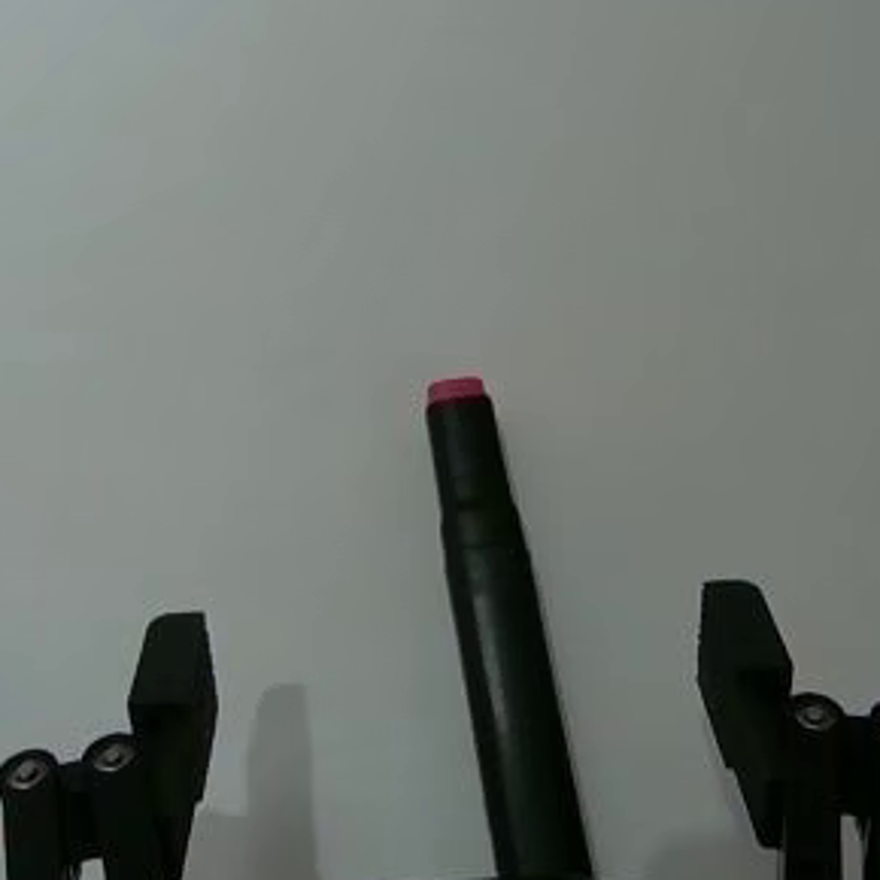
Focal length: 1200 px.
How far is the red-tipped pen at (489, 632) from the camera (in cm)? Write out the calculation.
True span ≈ 1.6 cm
Opposite edges: (460, 638), (543, 622)
Span in pixels = sqrt((543 - 460)^2 + (638 - 622)^2) = 85 px
Distance from the camera = focal length * true span / span in pixels = 1200 * 1.6 / 85 = 22.6 cm
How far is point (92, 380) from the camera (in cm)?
27.9
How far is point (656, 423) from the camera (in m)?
0.27
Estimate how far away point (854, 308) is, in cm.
28.5
